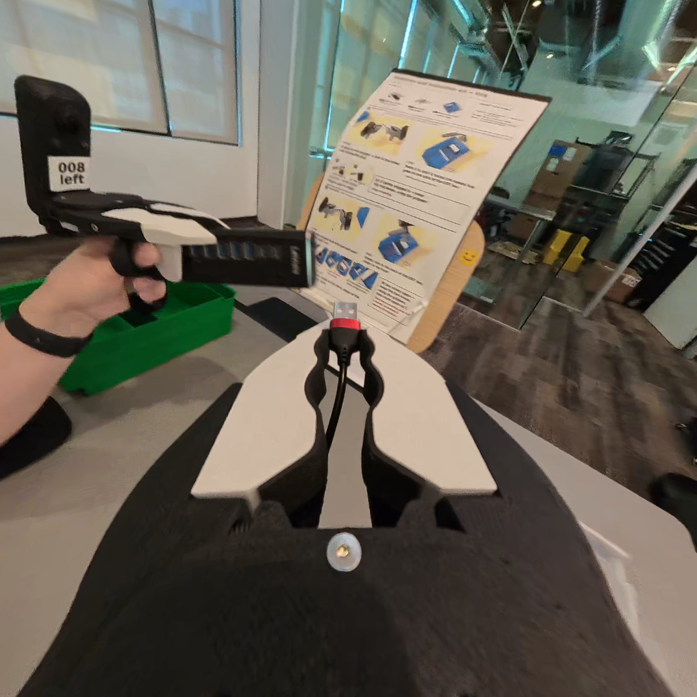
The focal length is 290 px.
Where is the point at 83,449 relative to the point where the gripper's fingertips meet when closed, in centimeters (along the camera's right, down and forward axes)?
(-35.2, 14.2, 24.5)

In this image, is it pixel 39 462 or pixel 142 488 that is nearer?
pixel 142 488

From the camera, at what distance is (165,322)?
1.583 ft

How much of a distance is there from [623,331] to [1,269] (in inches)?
209.35

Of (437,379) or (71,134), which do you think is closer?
(437,379)

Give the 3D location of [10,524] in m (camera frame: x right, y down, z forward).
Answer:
(-0.365, 0.190, 0.316)

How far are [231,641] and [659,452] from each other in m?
2.547

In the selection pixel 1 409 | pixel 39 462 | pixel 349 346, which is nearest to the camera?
pixel 349 346

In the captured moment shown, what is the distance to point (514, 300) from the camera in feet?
10.604

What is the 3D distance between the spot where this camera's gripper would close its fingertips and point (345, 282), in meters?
0.408

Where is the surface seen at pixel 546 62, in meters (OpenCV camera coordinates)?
(3.056, -4.426, 4.521)

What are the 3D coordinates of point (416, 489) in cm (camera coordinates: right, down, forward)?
(1.5, 3.2, 6.5)

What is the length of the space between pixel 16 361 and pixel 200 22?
11.385 feet

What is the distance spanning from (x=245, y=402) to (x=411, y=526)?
5.6 cm

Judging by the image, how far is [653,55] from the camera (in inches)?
151.96

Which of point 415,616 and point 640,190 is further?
point 640,190

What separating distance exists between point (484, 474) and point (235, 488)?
56 mm

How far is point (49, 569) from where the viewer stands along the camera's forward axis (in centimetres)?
29.5

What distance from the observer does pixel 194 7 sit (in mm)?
2291

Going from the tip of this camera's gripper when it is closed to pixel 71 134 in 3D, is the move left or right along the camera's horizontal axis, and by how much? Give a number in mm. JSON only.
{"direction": "left", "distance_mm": 237}

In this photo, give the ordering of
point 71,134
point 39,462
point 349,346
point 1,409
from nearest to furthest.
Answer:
point 349,346 < point 71,134 < point 1,409 < point 39,462

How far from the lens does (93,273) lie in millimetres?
271

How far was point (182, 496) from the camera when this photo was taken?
63mm

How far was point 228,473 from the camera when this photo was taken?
0.067 meters

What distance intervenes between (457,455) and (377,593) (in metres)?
0.036

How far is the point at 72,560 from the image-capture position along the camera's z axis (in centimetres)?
30.4

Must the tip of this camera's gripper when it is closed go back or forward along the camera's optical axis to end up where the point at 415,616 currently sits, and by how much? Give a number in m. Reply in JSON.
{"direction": "back", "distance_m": 0.102}
